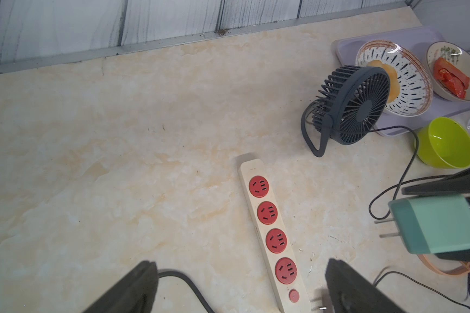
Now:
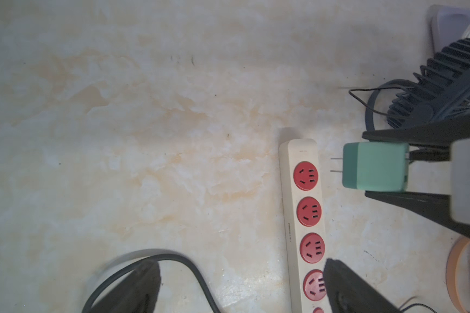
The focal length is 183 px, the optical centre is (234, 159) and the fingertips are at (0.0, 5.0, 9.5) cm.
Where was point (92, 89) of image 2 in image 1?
[96, 165]
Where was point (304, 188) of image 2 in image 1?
[259, 195]
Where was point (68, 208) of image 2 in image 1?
[87, 252]
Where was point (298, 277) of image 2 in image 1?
[270, 267]
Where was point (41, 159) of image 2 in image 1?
[67, 221]
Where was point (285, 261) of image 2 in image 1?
[262, 258]
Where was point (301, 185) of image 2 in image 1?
[257, 194]
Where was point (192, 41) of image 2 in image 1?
[161, 115]
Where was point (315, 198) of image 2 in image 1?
[269, 201]
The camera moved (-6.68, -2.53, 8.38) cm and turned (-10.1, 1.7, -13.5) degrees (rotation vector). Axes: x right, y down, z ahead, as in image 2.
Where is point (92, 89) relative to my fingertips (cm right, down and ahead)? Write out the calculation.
In image 1: (96, 165)
Lens distortion: small
Without the rotation = (96, 165) rotated by (10.1, -1.7, 13.5) degrees = (90, 98)
Parallax in y = 98 - 89 = 9 px, too small to triangulate
Estimated depth ~ 22.3 cm
Right of the camera ~ -17.5 cm
Down from the camera ~ -8.0 cm
From the fingertips = (right, down, depth) - fingertips = (-17.5, -8.0, 22.3) - (0.0, 5.0, 9.5) = (-17.5, -13.0, 12.8) cm
Between the fingers? no
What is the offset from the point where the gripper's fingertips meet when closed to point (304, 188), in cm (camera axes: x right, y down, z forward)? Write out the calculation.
In image 1: (259, 195)
Lens distortion: small
Without the rotation = (259, 195) rotated by (10.1, -1.7, 13.5) degrees = (248, 167)
Parallax in x = 248 - 304 = -56 px
Pixels from centre = 248 - 234 = 14 px
Depth = (focal length * move right - pixels from centre * move ahead) / parallax = (183 * (-6.68) - 14 * 8.38) / (-56) = (-1222.44 - 117.32) / (-56) = -1339.76 / (-56) = 23.9 cm
Right of the camera ~ 9.1 cm
Down from the camera ~ 3.5 cm
From the fingertips = (right, down, depth) - fingertips = (9.1, 3.5, 23.9) - (0.0, 5.0, 9.5) = (9.1, -1.5, 14.4) cm
Between the fingers? no
